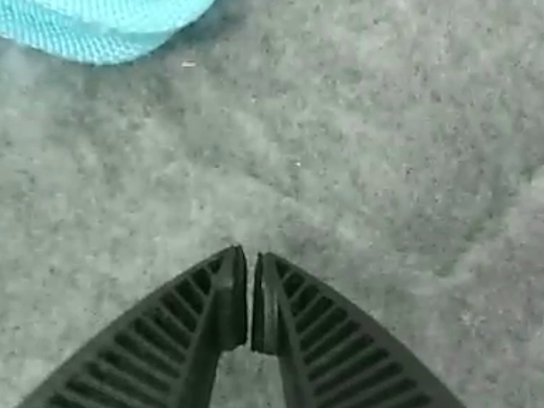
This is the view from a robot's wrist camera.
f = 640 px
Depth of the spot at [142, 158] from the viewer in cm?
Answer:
14.5cm.
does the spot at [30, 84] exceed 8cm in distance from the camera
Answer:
Yes.
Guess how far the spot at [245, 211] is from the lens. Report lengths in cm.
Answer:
14.7cm.
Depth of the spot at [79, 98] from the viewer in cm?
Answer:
14.4cm.
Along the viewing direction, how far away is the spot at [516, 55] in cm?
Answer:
16.5cm.
